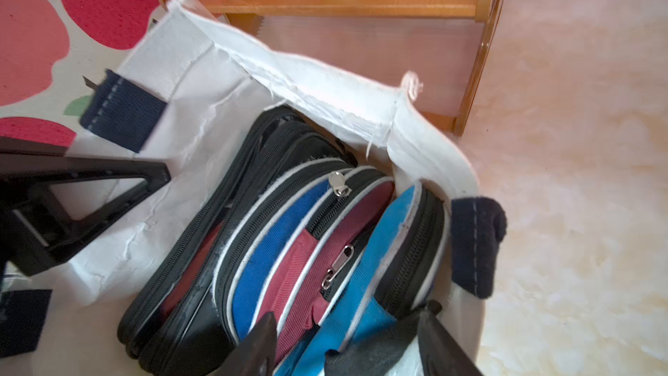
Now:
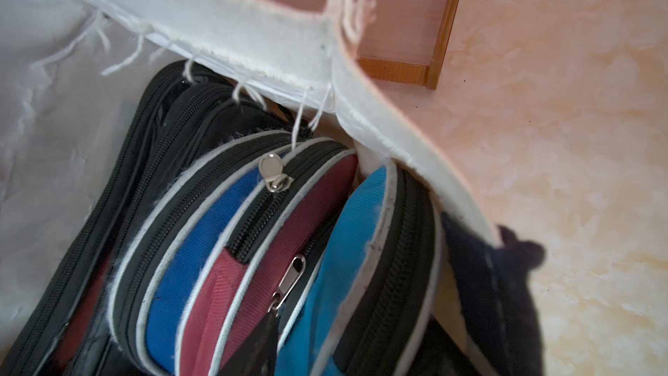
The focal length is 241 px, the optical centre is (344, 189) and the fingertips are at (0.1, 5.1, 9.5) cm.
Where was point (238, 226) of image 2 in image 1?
[314, 215]
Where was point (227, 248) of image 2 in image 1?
[306, 228]
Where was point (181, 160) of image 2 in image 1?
[272, 171]
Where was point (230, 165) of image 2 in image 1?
[307, 177]
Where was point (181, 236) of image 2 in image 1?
[273, 220]
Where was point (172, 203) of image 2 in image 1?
[270, 197]
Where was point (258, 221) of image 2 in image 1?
[328, 213]
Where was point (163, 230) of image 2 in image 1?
[263, 214]
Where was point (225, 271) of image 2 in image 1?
[304, 243]
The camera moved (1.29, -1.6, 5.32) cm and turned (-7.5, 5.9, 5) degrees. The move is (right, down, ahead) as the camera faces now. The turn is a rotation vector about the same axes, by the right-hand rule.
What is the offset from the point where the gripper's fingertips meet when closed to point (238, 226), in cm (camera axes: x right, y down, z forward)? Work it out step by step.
In image 1: (314, 215)
Lens distortion: small
Corrected for the turn = (314, 215) rotated by (7.5, -5.9, -5) degrees = (290, 187)
Parallax in x = 290 - 238 = 52 px
Pixels from centre = 290 - 344 = -54 px
Depth = (focal length · move right - pixels from centre · move ahead) / parallax = (241 · 1.29 - (-54) · 5.32) / 52 = (310.89 - (-287.28)) / 52 = 598.17 / 52 = 11.5 cm
Right of the camera = (x - centre x) · depth / focal length = (238 - 344) · 11.5 / 241 = -5.1 cm
Down from the camera = (y - centre y) · depth / focal length = (226 - 189) · 11.5 / 241 = 1.8 cm
Offset = (right, down, depth) - fingertips = (-5.1, 1.8, 11.5) - (0.1, 5.1, 9.5) = (-5.2, -3.3, 2.0) cm
If I closed now, would that point be between the fingertips? no
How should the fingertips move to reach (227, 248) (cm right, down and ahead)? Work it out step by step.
In image 1: (306, 228)
Lens distortion: small
Corrected for the turn = (306, 228) rotated by (7.5, -5.9, -5) degrees = (283, 201)
Parallax in x = 283 - 227 = 56 px
Pixels from centre = 283 - 344 = -61 px
Depth = (focal length · move right - pixels from centre · move ahead) / parallax = (241 · 1.29 - (-61) · 5.32) / 56 = (310.89 - (-324.52)) / 56 = 635.41 / 56 = 11.3 cm
Right of the camera ≈ -5.5 cm
Down from the camera ≈ 2.6 cm
Offset = (right, down, depth) - fingertips = (-5.5, 2.6, 11.3) - (0.1, 5.1, 9.5) = (-5.6, -2.5, 1.8) cm
If I closed now, would that point be between the fingertips? no
